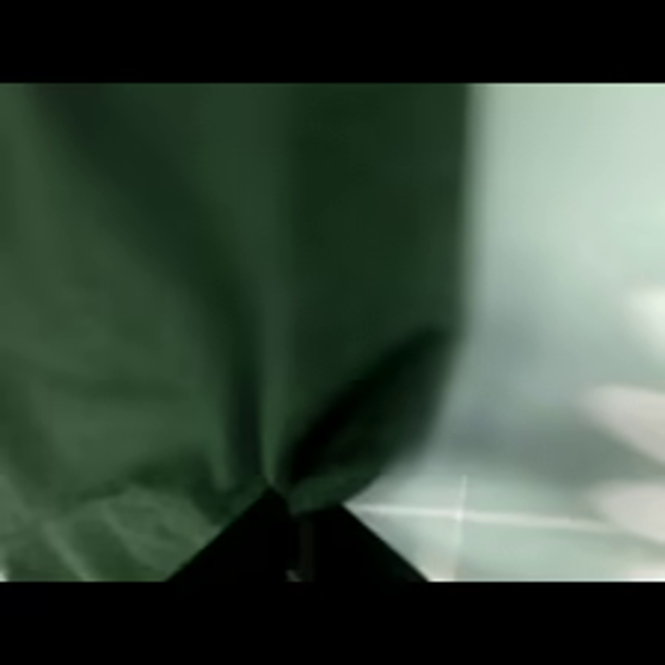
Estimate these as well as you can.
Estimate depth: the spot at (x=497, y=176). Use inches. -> 4.3 inches.
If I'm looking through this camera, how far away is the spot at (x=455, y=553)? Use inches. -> Roughly 6.3 inches from the viewpoint.
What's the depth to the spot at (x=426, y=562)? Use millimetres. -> 167 millimetres, roughly.
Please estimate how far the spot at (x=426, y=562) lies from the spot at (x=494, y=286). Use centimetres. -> My estimate is 7.9 centimetres.
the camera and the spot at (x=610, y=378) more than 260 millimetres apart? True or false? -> false
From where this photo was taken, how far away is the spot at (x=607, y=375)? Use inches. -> I'd say 4.6 inches.
